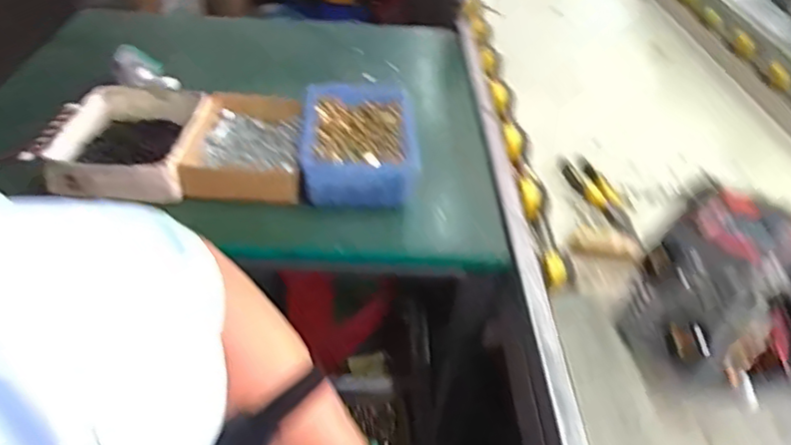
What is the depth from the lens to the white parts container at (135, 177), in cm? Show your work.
Edge pixels: (47, 189), (208, 98)
True size across the line of sight ≈ 22.8 cm
Size in pixels = √((208 - 47)² + (189 - 98)²) = 185 px
Focal length ≈ 620 px
Depth = focal length · true size / size in pixels = 620 · 22.8 / 185 = 76.4 cm
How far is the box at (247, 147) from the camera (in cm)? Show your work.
Edge pixels: (177, 167), (299, 167)
True size across the line of sight ≈ 15.2 cm
Size in pixels = 299 - 177 = 122 px
Depth = focal length · true size / size in pixels = 620 · 15.2 / 122 = 77.2 cm
